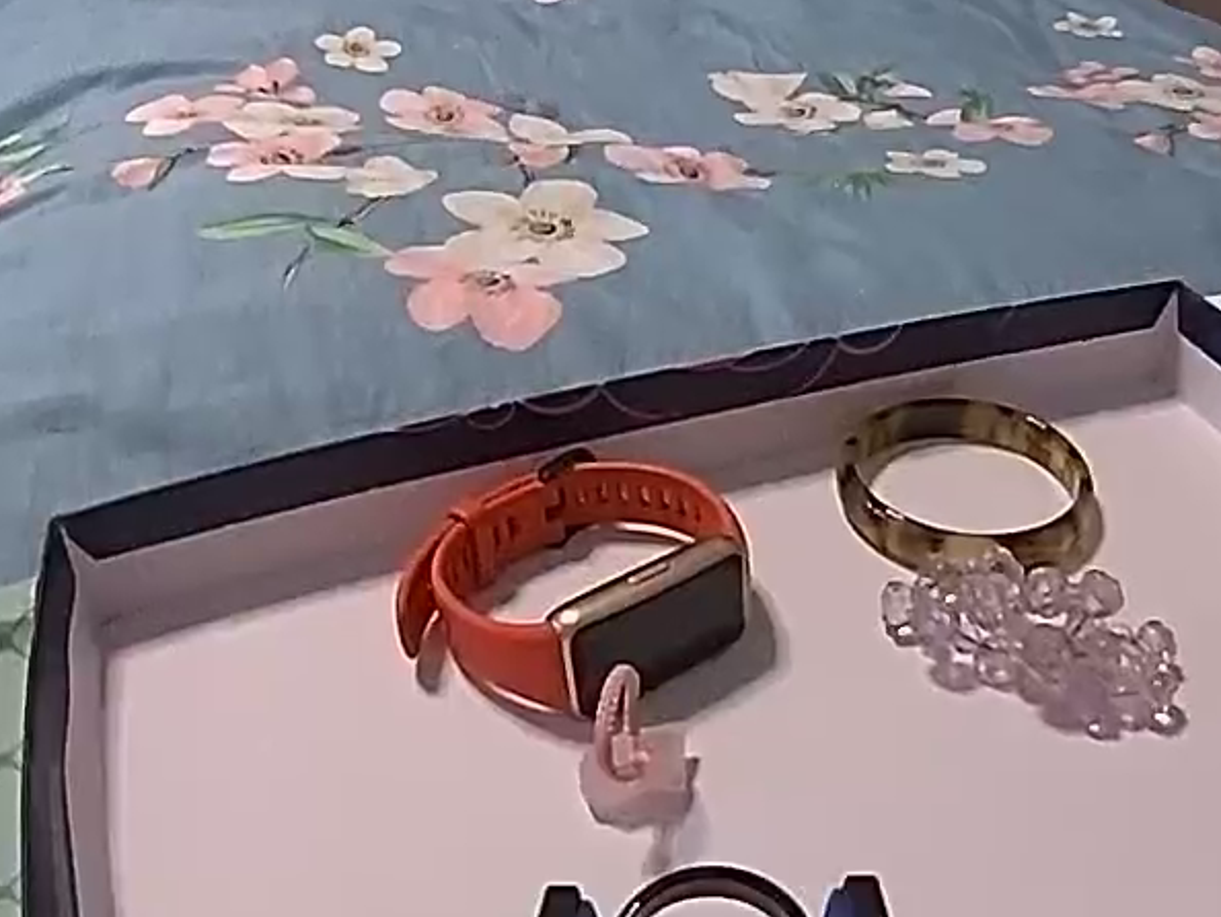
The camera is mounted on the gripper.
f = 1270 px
- Grasp planning: width of the orange-strapped smartwatch?
- 6.7cm.
- What's the distance from my viewpoint to the blue floral duvet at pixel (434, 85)?
- 77.7cm.
